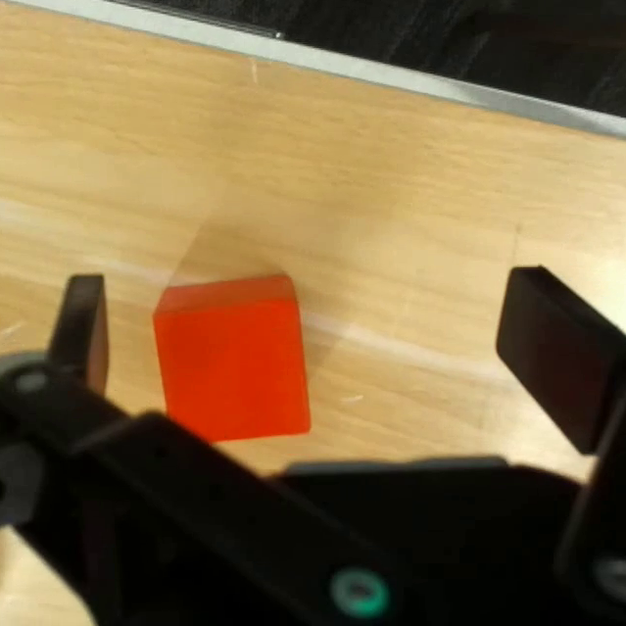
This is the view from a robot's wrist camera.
> how wide would u say the block is
I need it in inches.
about 1.6 in
> Depth to the block, please. I need it in inches.
about 7.7 in
